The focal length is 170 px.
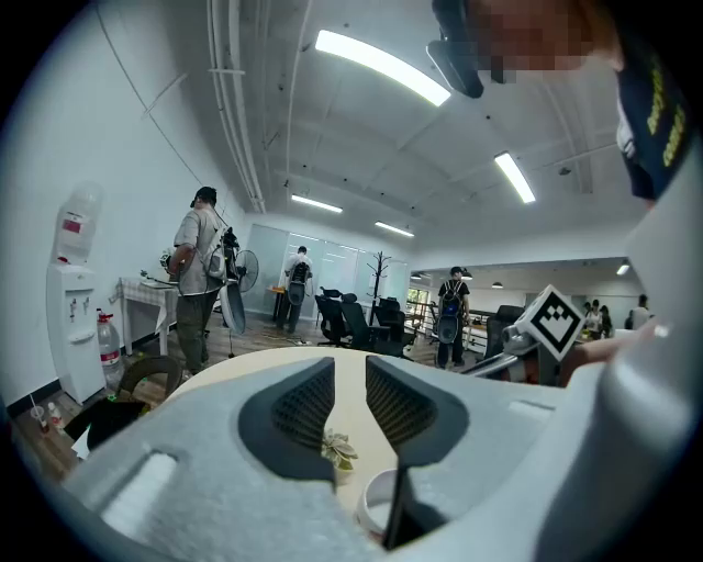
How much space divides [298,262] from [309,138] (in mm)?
2532

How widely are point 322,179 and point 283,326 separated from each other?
365.8cm

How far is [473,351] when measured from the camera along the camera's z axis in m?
3.507

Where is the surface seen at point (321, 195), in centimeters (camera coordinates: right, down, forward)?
(-88.8, -240.8, 452.4)

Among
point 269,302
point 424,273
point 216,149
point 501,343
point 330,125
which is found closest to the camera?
point 501,343

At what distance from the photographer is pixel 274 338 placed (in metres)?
2.624

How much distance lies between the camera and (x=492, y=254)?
11.937 feet

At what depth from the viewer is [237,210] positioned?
3.387m

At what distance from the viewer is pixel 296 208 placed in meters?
4.598

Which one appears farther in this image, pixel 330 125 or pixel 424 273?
pixel 424 273

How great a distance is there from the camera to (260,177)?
355.1 cm

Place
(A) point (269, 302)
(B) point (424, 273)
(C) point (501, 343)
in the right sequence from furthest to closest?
1. (B) point (424, 273)
2. (A) point (269, 302)
3. (C) point (501, 343)

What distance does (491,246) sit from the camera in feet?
12.101

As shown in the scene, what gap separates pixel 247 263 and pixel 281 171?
7.808 ft

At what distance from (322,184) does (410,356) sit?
4.405m

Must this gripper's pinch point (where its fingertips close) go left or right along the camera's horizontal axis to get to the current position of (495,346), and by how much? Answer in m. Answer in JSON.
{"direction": "right", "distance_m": 1.500}

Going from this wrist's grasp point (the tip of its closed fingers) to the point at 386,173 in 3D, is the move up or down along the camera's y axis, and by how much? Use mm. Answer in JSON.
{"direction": "up", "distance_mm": 2483}

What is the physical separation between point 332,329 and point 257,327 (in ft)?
5.597

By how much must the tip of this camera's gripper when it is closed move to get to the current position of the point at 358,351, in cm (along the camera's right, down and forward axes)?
(3.1, 36.1, 77.2)

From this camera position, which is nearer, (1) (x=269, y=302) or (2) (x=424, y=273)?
(1) (x=269, y=302)

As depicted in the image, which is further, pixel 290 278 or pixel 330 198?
pixel 330 198

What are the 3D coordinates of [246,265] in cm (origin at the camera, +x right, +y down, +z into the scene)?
(-200.3, -24.7, 285.5)

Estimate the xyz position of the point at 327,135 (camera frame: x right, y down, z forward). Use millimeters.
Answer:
(-419, -2515, 2378)

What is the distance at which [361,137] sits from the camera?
2.468 m

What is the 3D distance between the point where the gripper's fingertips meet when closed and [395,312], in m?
2.360

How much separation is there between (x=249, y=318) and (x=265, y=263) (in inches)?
61.35

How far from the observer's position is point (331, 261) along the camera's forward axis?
4.959 meters
